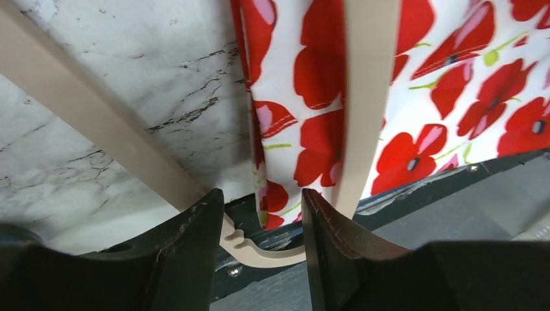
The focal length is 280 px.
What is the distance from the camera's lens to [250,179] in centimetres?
16.0

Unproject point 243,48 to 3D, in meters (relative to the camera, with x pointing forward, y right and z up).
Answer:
(0.096, -0.012, 0.038)

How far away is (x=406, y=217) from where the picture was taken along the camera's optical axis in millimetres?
297

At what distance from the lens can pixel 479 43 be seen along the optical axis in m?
0.14

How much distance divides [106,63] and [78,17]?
1.5 cm

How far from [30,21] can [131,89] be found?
0.03 metres

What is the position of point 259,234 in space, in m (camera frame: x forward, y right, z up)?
(0.209, -0.014, -0.056)

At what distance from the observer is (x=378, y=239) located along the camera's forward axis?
8.2 centimetres

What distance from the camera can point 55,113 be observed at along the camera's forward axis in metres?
0.09

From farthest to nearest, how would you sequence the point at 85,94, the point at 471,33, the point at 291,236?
the point at 291,236, the point at 471,33, the point at 85,94

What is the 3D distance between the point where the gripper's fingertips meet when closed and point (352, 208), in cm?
6.0

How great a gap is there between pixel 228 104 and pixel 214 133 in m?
0.02

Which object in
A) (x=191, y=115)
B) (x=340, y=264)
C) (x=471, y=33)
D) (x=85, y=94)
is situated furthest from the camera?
(x=471, y=33)

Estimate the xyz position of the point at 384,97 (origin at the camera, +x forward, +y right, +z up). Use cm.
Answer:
(11.3, 4.3, 2.5)

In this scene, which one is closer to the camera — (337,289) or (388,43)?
(337,289)

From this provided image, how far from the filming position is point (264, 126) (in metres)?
0.11

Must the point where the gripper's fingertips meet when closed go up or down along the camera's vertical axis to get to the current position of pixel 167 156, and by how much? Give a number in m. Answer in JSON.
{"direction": "up", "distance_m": 0.020}

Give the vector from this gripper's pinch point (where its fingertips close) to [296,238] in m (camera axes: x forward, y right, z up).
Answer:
(0.077, 0.022, -0.045)

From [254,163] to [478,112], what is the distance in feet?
0.51

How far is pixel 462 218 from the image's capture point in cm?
38.7

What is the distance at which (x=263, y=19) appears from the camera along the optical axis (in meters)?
0.09

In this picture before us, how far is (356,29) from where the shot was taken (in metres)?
0.09

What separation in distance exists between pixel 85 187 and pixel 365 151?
0.13 m

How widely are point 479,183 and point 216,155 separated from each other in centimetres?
31.5

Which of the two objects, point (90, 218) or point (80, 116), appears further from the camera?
point (90, 218)

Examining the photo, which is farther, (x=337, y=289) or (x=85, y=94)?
(x=85, y=94)

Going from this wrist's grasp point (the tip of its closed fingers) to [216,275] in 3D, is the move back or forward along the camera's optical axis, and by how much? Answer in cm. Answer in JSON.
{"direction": "forward", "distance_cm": 6.8}
